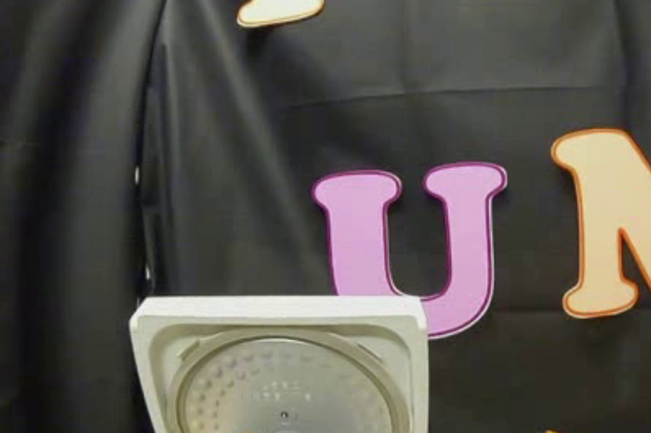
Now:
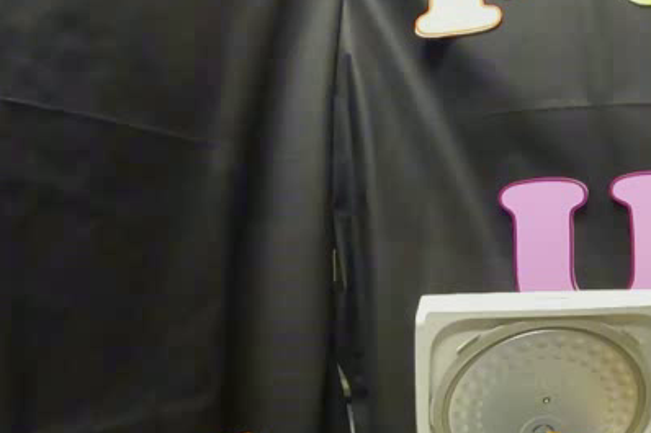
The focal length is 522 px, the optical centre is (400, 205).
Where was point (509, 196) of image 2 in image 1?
[322, 191]
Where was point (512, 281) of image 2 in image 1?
[322, 280]
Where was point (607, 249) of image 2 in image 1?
[423, 246]
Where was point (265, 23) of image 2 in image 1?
[77, 16]
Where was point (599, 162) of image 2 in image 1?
[413, 153]
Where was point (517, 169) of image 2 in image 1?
[331, 161]
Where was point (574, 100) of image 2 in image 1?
[389, 88]
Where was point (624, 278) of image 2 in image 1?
[439, 278]
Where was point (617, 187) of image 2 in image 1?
[431, 179]
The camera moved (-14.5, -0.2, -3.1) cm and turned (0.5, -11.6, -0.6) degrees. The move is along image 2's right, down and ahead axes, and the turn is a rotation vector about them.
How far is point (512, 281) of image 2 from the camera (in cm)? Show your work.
Match in image 1: (322, 280)
Lens distortion: too large to triangulate
Depth: about 82.9 cm
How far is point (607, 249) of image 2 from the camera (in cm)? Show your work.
Match in image 1: (423, 246)
Lens distortion: too large to triangulate
Depth: about 74.9 cm
